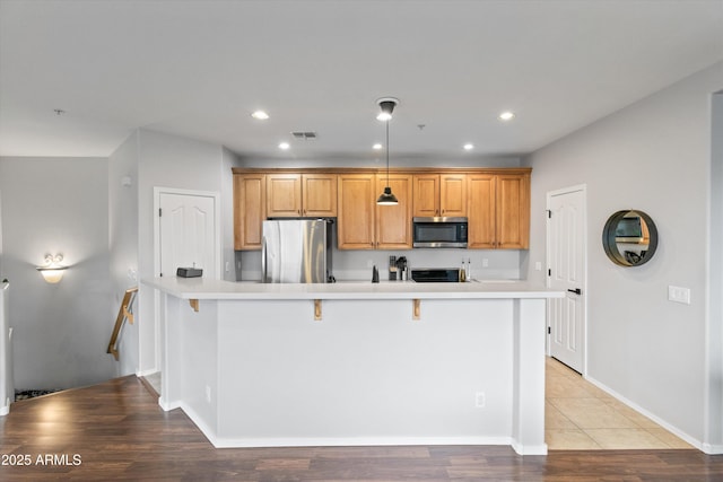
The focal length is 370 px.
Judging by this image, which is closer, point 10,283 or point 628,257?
point 628,257

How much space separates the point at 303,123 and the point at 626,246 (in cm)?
332

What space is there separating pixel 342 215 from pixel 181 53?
121 inches

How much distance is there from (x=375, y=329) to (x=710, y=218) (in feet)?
8.20

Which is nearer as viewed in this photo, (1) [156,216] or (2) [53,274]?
(1) [156,216]

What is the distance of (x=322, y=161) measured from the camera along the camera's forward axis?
5.57 meters

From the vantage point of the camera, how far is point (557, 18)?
2031mm

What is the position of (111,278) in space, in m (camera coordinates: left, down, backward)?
(3.65, 0.54, -5.42)

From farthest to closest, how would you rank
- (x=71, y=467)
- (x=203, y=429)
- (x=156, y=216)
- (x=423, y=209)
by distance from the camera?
(x=423, y=209) → (x=156, y=216) → (x=203, y=429) → (x=71, y=467)

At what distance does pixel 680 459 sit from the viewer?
2535mm

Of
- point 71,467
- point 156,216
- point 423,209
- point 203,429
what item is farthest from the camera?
point 423,209

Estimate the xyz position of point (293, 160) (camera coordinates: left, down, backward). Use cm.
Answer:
(102, -119, -554)

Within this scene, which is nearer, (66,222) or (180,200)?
(180,200)

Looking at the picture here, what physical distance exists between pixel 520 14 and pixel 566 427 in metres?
3.00

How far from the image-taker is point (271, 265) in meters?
4.88

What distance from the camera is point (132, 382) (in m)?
3.94

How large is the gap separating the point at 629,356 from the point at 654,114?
2.11 metres

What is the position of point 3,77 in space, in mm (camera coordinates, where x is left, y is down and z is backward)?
(2667, -1222, -2773)

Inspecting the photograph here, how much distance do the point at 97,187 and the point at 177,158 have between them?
2.03 meters

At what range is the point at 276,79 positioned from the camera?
111 inches

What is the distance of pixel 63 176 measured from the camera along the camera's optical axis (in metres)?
5.43

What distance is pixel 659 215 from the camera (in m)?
3.05

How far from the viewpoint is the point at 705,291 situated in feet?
8.66
